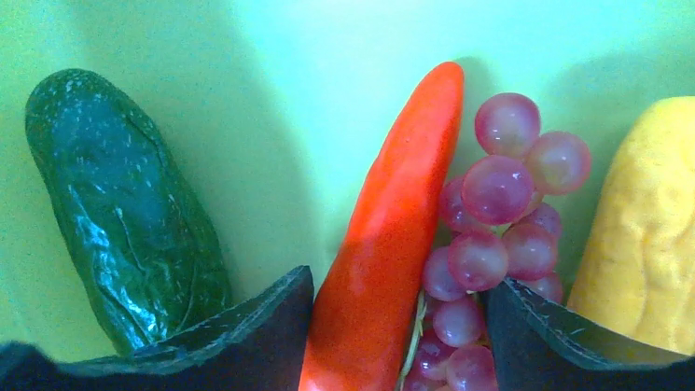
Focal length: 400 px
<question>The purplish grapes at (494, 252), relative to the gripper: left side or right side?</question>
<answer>Hmm, right.</answer>
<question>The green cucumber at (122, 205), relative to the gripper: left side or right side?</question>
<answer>Hmm, left.</answer>
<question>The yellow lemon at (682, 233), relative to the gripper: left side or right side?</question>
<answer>Hmm, right.</answer>
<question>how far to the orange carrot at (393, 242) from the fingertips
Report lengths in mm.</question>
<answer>Something like 35mm.</answer>
